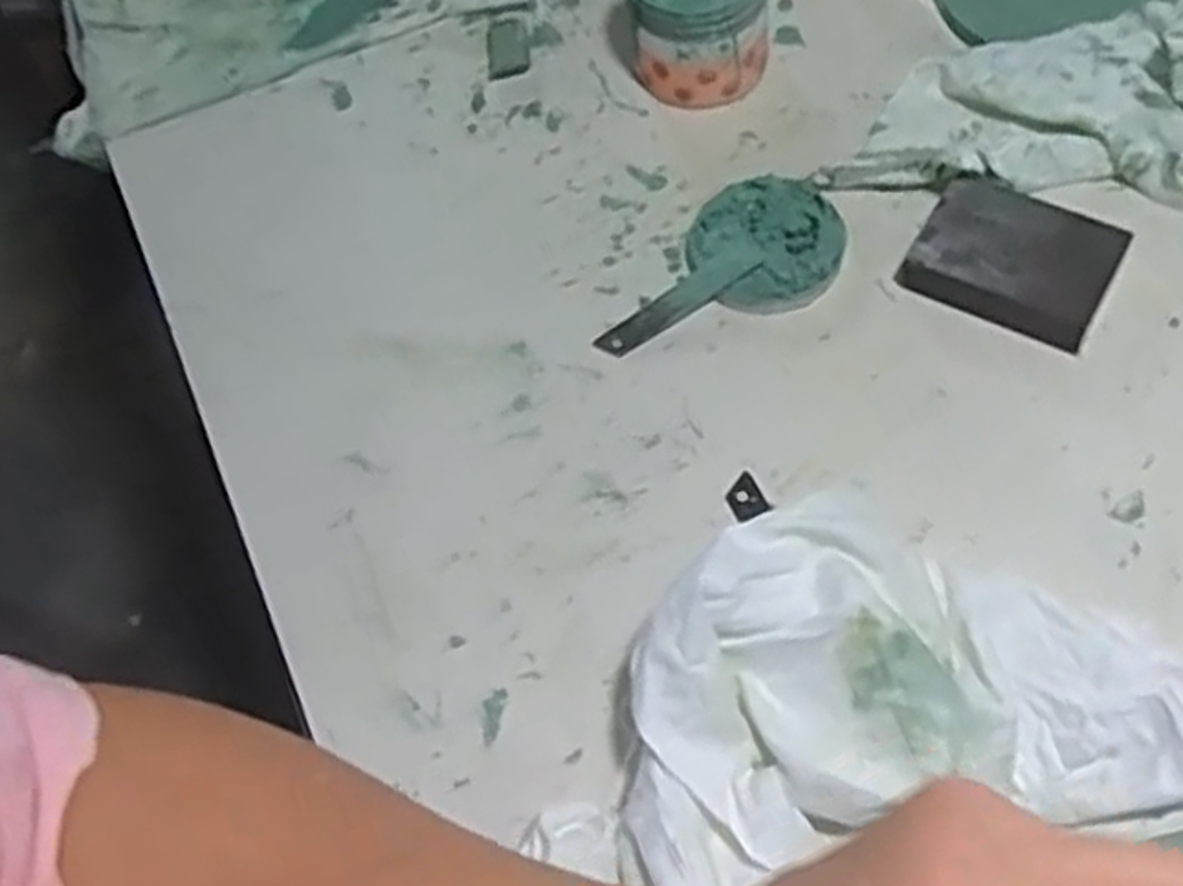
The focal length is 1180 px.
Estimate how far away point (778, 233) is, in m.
0.63
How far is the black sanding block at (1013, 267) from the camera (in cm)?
61.6
